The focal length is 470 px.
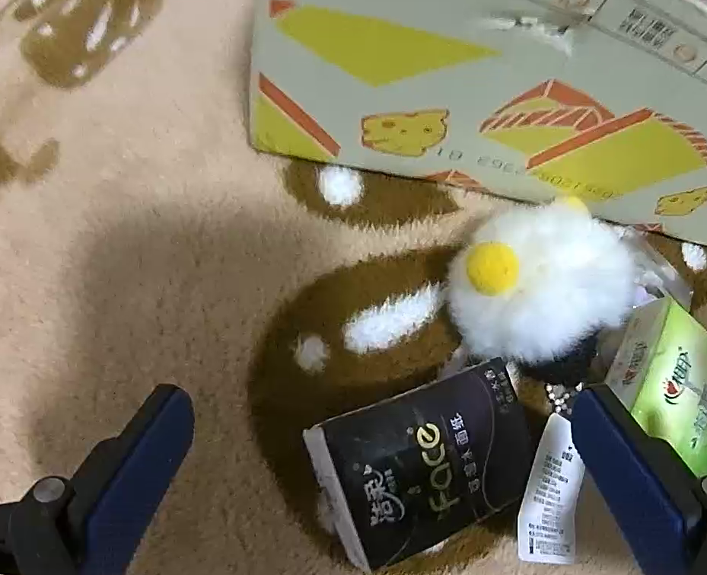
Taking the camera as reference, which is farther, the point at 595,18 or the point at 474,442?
the point at 474,442

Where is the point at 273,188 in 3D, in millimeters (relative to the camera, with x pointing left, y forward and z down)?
(29, 164, -35)

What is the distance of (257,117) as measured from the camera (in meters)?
0.14

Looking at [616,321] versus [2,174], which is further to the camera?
[2,174]

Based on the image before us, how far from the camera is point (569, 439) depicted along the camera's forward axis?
145mm

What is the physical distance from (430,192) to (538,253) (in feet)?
0.19

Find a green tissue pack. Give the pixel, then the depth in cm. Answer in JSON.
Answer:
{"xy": [687, 384], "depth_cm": 12.9}

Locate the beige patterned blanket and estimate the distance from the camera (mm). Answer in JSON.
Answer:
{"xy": [86, 254], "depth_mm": 146}

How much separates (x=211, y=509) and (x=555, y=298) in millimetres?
121

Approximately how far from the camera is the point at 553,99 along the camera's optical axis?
12.0 centimetres

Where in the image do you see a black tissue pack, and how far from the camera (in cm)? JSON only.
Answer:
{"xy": [428, 467], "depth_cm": 12.2}

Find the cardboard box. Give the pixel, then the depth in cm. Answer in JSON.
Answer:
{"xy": [466, 64], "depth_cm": 11.3}

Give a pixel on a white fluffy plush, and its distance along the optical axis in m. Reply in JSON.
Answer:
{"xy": [542, 285], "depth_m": 0.126}

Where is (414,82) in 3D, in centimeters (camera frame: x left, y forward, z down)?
(-1.7, 12.3, -5.8)

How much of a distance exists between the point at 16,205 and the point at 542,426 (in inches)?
8.54

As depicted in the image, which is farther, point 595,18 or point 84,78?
point 84,78

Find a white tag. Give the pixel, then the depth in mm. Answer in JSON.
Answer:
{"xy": [550, 490], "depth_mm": 139}

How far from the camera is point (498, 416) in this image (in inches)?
5.25

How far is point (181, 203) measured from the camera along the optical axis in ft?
0.52

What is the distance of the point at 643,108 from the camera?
0.381 ft

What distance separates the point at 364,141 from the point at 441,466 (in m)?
0.10

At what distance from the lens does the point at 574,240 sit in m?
0.13

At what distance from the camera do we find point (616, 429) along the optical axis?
8.5 centimetres
